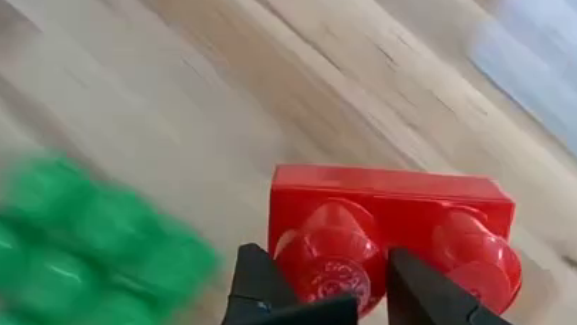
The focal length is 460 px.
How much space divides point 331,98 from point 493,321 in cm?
20.1

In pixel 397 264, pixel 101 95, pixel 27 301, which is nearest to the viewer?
pixel 397 264

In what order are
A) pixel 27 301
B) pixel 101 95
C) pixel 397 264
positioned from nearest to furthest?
pixel 397 264 → pixel 27 301 → pixel 101 95

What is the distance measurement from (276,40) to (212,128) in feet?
0.20

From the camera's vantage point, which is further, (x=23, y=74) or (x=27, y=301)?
(x=23, y=74)

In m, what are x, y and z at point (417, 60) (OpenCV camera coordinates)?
(0.075, -0.059, 0.262)

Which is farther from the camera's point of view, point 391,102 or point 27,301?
point 391,102

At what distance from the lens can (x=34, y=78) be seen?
252 millimetres

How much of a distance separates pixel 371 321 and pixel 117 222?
13.3cm

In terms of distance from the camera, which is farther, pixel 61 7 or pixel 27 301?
pixel 61 7

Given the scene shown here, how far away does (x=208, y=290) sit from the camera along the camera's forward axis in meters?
0.23

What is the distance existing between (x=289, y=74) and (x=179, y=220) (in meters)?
0.10

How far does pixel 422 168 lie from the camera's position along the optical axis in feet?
0.82

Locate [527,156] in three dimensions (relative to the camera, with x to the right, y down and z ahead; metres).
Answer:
(0.140, -0.004, 0.255)

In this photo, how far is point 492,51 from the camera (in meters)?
0.27

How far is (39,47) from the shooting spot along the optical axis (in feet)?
0.83

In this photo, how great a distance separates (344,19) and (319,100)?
0.05 metres

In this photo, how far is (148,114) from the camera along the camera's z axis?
0.822ft

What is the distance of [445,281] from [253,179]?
0.572ft

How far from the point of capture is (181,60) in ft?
0.84

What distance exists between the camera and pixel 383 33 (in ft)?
0.87

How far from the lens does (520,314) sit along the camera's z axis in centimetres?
23.8

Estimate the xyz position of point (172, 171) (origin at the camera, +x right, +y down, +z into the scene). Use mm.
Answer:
(-58, 5, 245)
